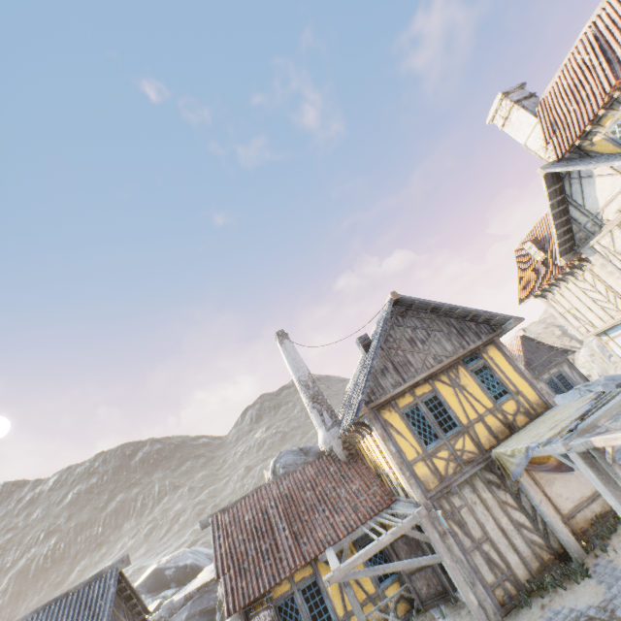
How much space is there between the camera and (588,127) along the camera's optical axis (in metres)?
10.5

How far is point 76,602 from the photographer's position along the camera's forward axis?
10.8 meters

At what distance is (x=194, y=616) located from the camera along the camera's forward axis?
62.5 ft

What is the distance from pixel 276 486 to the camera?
13.4 meters

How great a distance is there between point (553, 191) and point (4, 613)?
10427cm

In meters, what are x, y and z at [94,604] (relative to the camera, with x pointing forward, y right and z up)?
(10.58, -7.36, -10.00)

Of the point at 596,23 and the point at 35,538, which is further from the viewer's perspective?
the point at 35,538

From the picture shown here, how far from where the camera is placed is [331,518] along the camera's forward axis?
1155 cm

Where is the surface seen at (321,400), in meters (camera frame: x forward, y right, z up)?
(15.12, 0.54, -4.37)

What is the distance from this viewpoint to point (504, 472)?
9141 millimetres

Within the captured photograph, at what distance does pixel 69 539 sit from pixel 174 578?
230ft

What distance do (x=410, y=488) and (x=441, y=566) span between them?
3.34 metres

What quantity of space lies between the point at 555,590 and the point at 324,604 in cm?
675

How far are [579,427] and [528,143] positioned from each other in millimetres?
13209

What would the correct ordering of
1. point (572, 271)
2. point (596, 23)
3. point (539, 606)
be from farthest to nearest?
1. point (572, 271)
2. point (596, 23)
3. point (539, 606)

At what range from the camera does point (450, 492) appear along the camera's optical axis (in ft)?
30.3

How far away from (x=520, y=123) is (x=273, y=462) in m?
23.5

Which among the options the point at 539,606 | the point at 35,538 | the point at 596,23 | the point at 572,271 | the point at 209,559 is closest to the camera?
the point at 539,606

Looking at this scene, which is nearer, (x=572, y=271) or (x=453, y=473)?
(x=453, y=473)

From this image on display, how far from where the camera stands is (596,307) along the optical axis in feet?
46.1

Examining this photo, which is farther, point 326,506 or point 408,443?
point 326,506

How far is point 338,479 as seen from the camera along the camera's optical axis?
12.9m

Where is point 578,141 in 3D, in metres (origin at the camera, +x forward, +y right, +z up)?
(10.88, 9.40, 5.93)
